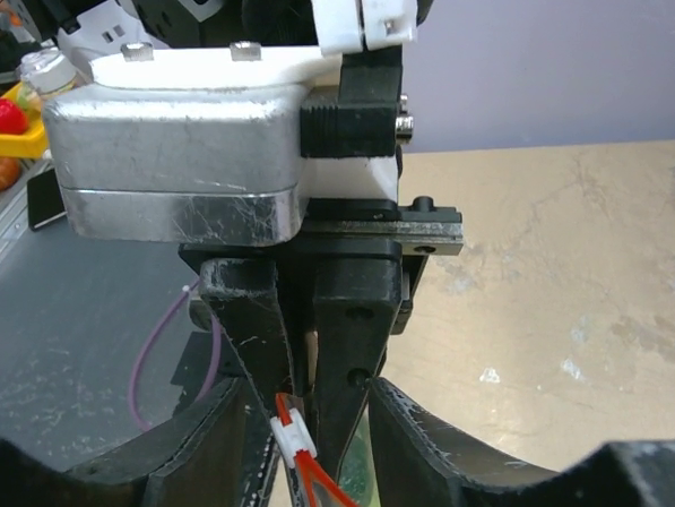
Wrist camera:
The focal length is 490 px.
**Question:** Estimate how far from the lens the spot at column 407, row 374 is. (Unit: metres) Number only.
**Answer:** 0.472

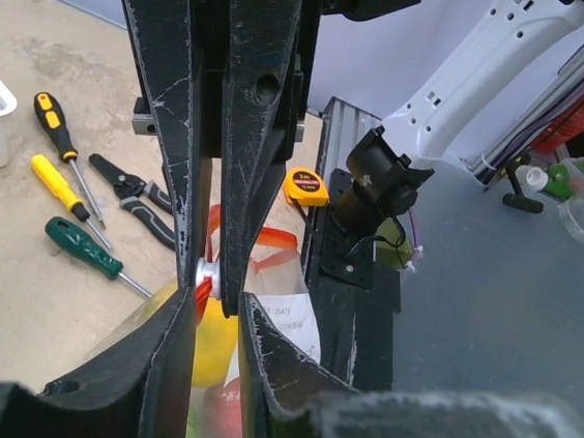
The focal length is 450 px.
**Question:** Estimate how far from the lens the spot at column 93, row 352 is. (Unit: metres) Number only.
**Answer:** 0.383

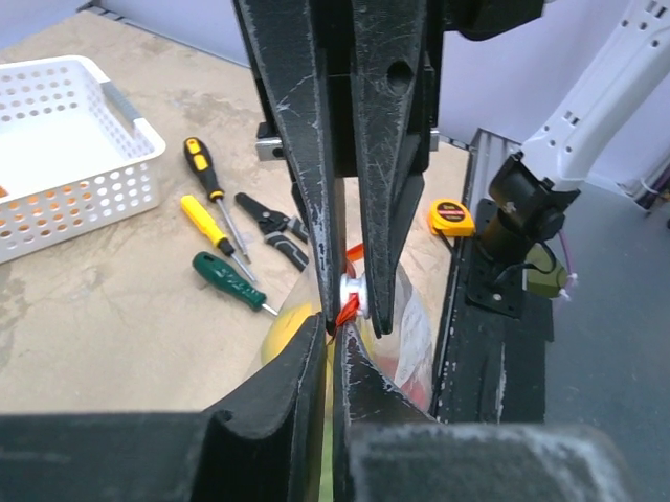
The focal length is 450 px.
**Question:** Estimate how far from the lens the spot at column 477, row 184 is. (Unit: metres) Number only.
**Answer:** 0.695

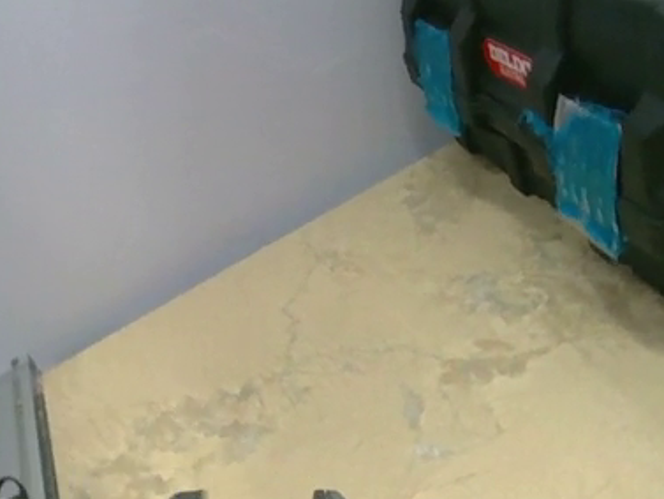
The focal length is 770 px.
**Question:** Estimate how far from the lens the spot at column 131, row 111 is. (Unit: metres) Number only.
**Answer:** 0.676

